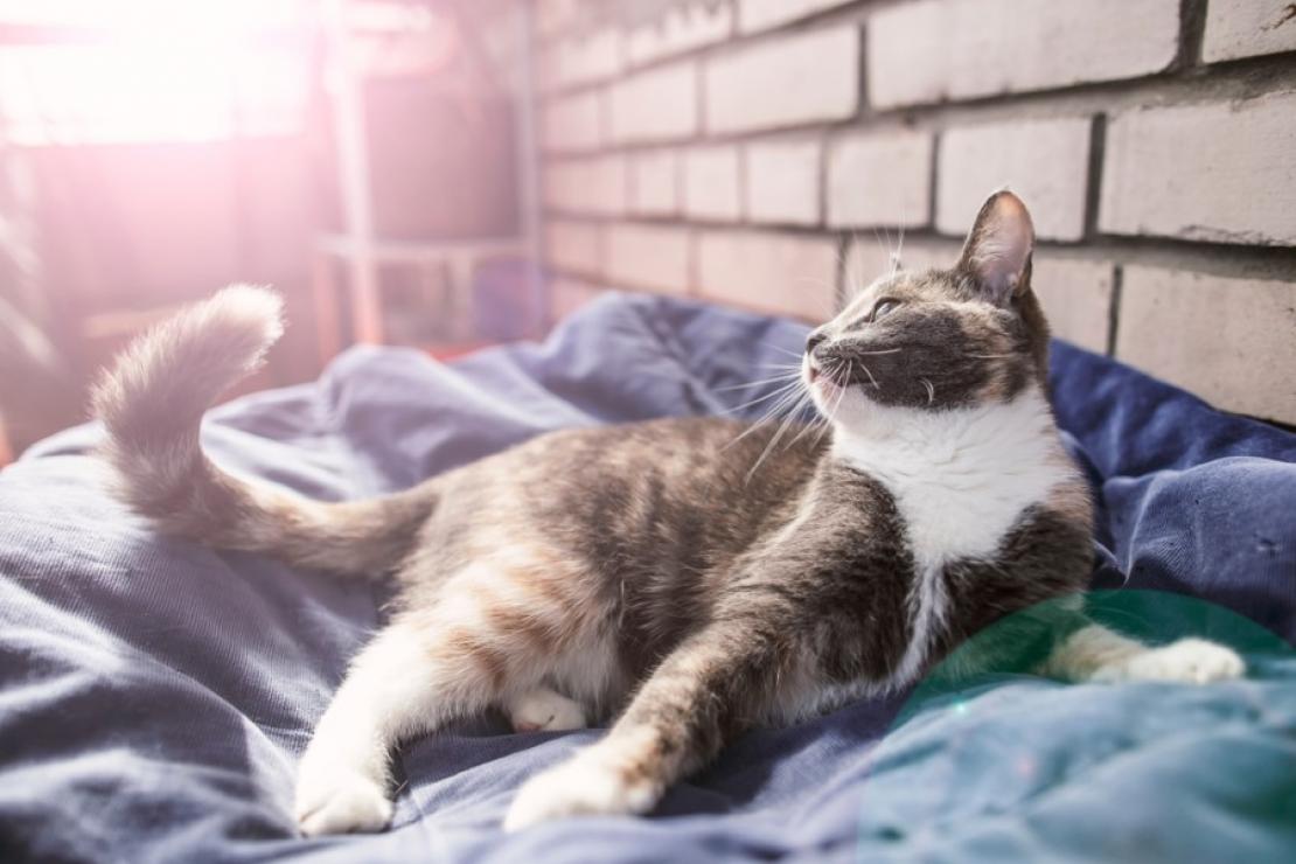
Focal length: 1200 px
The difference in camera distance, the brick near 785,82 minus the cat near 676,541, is 37.4 cm.
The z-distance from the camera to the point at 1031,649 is 67.0 cm.
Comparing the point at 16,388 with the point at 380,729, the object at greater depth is the point at 16,388.
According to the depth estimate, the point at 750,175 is 122.3 cm from the camera.
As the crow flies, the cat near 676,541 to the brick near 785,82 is 55.8 cm.
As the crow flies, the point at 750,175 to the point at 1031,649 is 68.1 cm.
